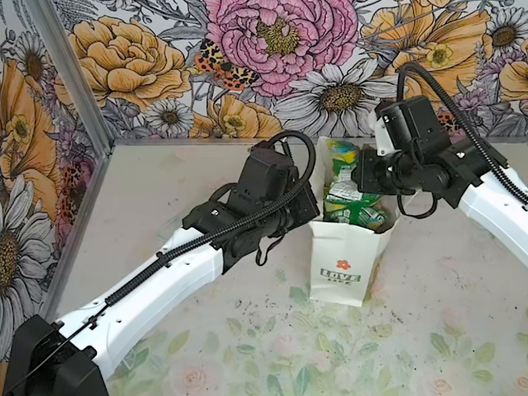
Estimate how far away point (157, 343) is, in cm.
89.2
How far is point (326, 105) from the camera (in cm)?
118.7
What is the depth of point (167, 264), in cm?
51.2
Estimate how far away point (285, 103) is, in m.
1.185
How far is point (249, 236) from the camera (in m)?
0.579
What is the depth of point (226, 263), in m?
0.569
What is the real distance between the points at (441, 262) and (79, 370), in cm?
77.3
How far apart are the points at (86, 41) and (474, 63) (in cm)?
89.6
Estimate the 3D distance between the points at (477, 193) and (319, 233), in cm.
30.0
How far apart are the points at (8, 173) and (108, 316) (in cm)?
58.0
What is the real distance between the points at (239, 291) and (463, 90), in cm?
72.5
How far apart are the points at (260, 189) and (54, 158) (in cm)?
67.7
